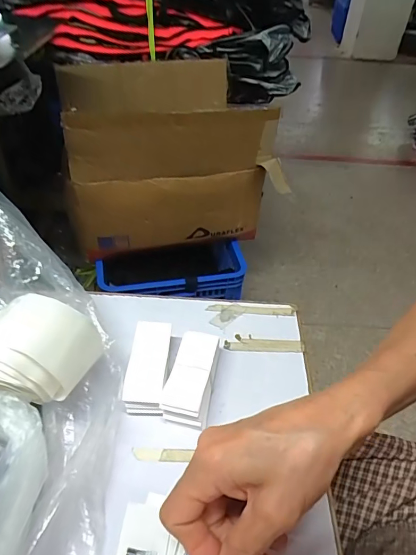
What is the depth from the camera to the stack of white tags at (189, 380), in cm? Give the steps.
Edges: (197, 331), (180, 424)
True span across the line of sight ≈ 7.9 cm
Apparent span = √((197 - 180)² + (424 - 331)²) = 95 px
Focal length ≈ 400 px
Depth = focal length × true span / apparent span = 400 × 7.9 / 95 = 33.3 cm
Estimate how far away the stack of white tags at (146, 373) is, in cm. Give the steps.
Edges: (151, 322), (140, 415)
True span across the line of sight ≈ 8.0 cm
Apparent span = √((151 - 140)² + (415 - 322)²) = 94 px
Depth = focal length × true span / apparent span = 400 × 8.0 / 94 = 34.0 cm
